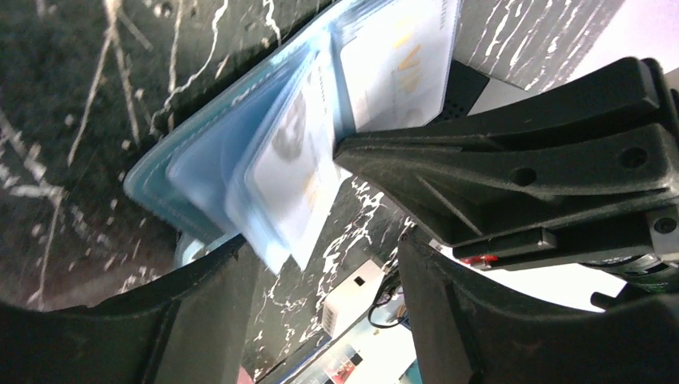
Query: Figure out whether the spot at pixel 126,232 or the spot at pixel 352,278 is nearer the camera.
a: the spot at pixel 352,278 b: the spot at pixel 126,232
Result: b
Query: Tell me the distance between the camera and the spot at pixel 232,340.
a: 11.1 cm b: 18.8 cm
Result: a
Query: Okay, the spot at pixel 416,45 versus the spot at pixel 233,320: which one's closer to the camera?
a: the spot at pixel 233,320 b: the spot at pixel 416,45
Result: a
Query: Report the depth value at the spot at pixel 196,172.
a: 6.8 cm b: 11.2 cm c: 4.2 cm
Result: b
